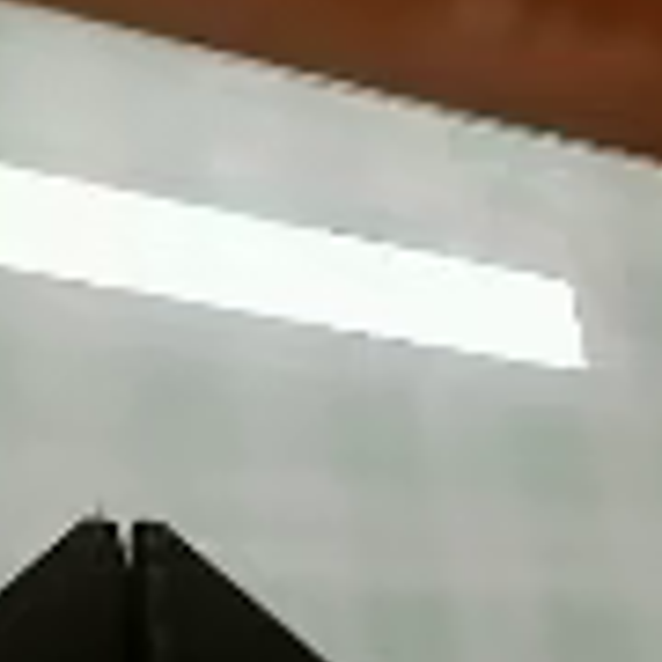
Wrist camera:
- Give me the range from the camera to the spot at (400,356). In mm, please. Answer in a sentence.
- The range from the camera to the spot at (400,356) is 650mm.
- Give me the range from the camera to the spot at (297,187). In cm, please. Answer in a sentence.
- The camera sees the spot at (297,187) at a depth of 66.6cm.
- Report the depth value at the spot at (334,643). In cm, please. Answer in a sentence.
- Looking through the camera, the spot at (334,643) is about 57.1cm away.
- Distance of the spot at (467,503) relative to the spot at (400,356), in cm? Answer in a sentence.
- The Euclidean distance from the spot at (400,356) to the spot at (467,503) measures 5.9cm.
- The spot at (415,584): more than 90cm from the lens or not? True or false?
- false
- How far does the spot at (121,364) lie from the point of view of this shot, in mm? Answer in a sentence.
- The spot at (121,364) lies at roughly 581mm from the camera.
